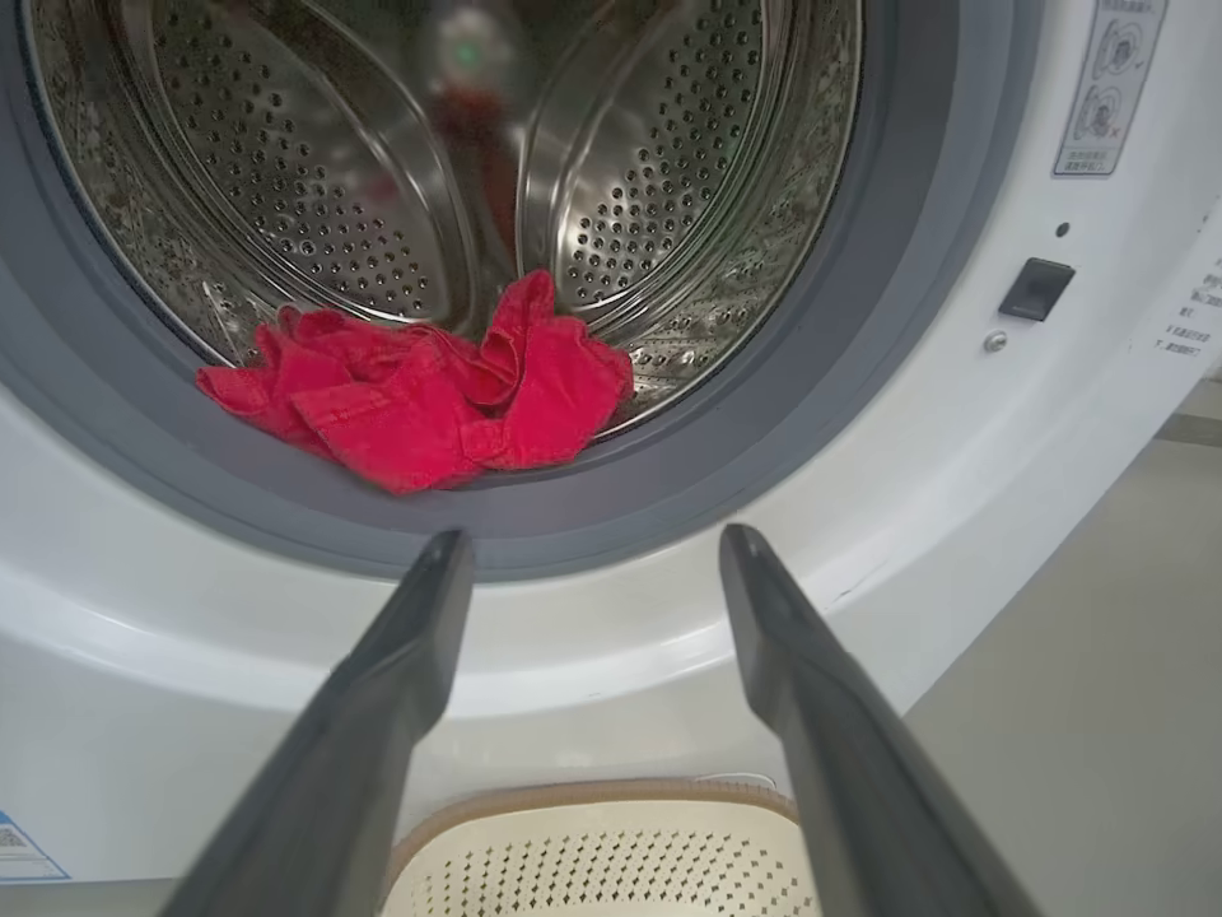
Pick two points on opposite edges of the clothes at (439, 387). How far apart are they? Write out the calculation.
Real size ≈ 18.4 cm
Opposite edges: (243, 418), (629, 359)
Apparent size = √((629 - 243)² + (418 - 359)²) = 390 px
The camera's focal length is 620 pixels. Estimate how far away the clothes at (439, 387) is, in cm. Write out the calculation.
Distance = focal length · real size / apparent size = 620 · 18.4 / 390 = 29.3 cm
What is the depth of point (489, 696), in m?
0.322
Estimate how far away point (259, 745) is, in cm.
30.5
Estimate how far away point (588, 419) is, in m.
0.310
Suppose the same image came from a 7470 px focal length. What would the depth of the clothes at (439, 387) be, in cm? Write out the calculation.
Distance = focal length · real size / apparent size = 7470 · 18.4 / 390 = 352.4 cm
